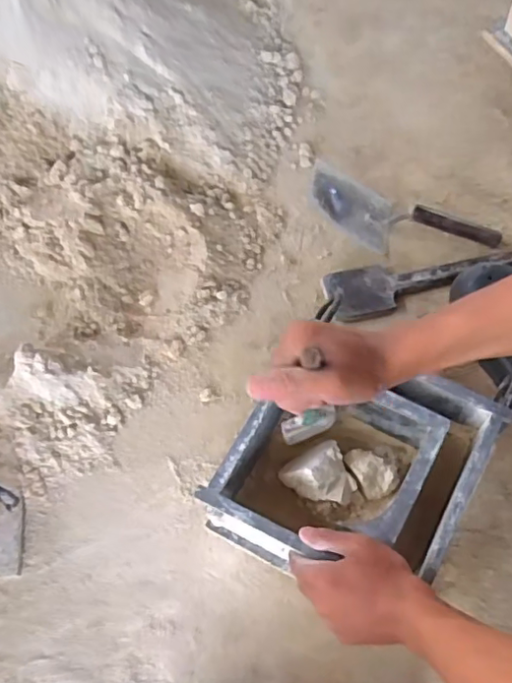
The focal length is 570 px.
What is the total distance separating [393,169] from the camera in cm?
92.4

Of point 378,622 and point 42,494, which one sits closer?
point 378,622

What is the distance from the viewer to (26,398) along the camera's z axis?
734mm

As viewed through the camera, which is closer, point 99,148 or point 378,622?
point 378,622

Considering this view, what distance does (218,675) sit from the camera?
58.1 centimetres

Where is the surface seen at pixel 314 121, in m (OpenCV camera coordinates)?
(0.110, -0.344, 0.985)

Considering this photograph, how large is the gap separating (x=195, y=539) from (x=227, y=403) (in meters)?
0.171

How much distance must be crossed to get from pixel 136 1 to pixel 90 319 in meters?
0.448

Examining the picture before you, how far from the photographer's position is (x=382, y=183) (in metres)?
0.911

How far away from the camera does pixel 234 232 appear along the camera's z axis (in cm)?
87.9

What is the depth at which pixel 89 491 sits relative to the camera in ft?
2.326

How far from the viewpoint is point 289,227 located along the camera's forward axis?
0.889 metres

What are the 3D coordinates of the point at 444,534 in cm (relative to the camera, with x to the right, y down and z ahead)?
(18.0, 18.5, 49.4)

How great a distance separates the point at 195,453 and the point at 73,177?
16.94 inches

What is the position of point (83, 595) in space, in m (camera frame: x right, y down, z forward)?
(-0.188, 0.295, 0.646)

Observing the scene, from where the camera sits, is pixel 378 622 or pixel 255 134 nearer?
pixel 378 622

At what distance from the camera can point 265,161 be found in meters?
0.947

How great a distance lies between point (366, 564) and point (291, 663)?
0.199 meters

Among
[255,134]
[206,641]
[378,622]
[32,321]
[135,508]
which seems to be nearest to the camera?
[378,622]

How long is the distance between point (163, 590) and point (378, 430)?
1.000ft

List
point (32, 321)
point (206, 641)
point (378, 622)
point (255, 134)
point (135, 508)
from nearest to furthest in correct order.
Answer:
point (378, 622)
point (206, 641)
point (135, 508)
point (32, 321)
point (255, 134)

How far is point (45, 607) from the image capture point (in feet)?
2.124

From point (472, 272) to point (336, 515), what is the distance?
377 millimetres
